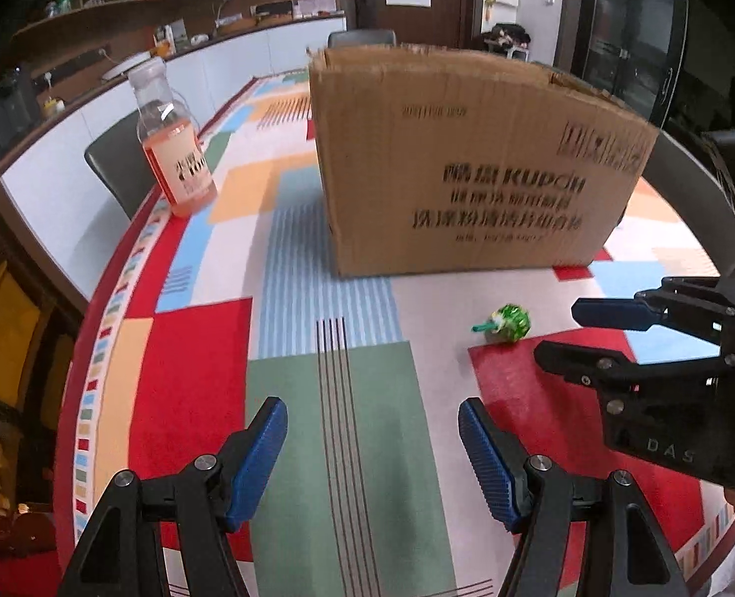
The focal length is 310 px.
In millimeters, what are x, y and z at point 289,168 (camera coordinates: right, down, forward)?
(-96, -164, 350)

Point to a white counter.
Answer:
(77, 149)

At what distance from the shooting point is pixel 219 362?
19.4 centimetres

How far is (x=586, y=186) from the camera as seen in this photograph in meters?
0.159

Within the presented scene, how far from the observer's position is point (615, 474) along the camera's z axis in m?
0.057

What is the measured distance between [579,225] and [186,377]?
31.1cm

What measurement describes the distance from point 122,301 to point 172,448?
0.169m

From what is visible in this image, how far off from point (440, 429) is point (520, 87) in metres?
0.192

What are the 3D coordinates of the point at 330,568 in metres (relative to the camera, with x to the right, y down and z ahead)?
(-0.021, 0.142, 0.114)

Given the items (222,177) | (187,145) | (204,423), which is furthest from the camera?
(222,177)

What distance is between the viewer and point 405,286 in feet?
0.742

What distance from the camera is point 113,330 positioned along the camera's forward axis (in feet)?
0.693

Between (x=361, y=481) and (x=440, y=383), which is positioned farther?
(x=440, y=383)

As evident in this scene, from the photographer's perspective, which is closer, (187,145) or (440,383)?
(440,383)

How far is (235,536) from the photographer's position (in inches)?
4.88

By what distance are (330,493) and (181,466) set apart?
3.94 inches

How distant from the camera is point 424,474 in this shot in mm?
147

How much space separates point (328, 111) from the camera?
0.415ft

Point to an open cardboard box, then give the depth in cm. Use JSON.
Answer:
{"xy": [470, 168], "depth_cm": 15.5}
